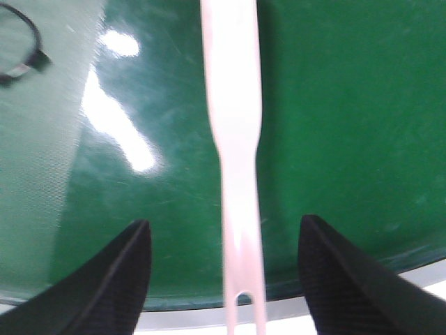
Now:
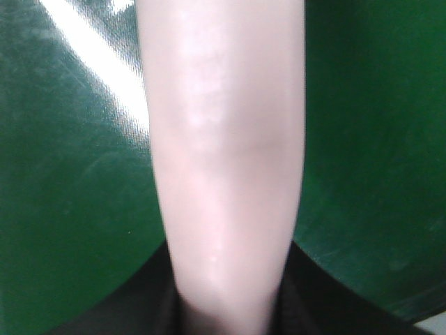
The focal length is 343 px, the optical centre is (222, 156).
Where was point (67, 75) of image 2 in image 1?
[168, 41]
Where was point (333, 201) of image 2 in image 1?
[348, 169]
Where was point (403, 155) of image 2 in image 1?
[402, 143]
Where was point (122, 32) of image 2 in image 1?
hidden
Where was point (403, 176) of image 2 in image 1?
[400, 158]
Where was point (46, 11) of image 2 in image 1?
out of view
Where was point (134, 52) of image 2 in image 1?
hidden
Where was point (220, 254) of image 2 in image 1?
moved
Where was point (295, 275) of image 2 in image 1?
on the gripper
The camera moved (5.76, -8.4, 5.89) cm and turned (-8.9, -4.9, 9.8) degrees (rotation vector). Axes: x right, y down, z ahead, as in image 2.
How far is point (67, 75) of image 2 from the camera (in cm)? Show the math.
Same point in image 1: (168, 41)
Lens distortion: small
Without the rotation = (168, 41) rotated by (8.9, 4.9, -9.8) degrees = (171, -11)
Shift in x = 171 − 67 = 104 px
Pixels from centre = 171 − 222 = -51 px
Depth = (focal length × move right − pixels from centre × move ahead) / shift = (343 × 5.76 − (-51) × 5.89) / 104 = (1975.68 − (-300.39)) / 104 = 2276.07 / 104 = 21.9 cm
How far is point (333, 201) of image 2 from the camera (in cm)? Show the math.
Same point in image 1: (348, 169)
Lens distortion: small
Without the rotation = (348, 169) rotated by (8.9, 4.9, -9.8) degrees = (380, 90)
Shift in y = 90 − 201 = -111 px
Pixels from centre = 90 − 156 = -66 px
Depth = (focal length × move down − pixels from centre × move ahead) / shift = (343 × (-8.4) − (-66) × 5.89) / (-111) = (-2881.2 − (-388.74)) / (-111) = -2492.46 / (-111) = 22.5 cm
